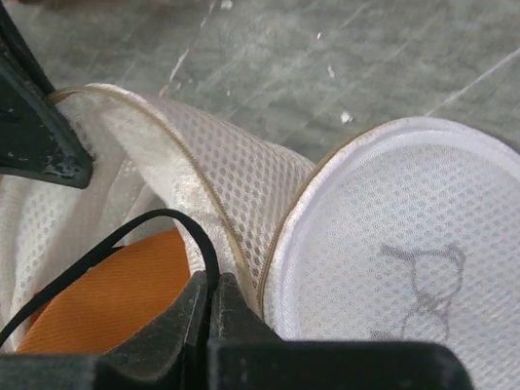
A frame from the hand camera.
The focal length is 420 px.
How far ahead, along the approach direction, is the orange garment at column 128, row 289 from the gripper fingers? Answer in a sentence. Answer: The approach-axis offset between the TCP and the orange garment at column 128, row 289 is 2.1 centimeters.
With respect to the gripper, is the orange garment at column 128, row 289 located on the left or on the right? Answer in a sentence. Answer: To line up with the orange garment at column 128, row 289, the gripper must shift left.
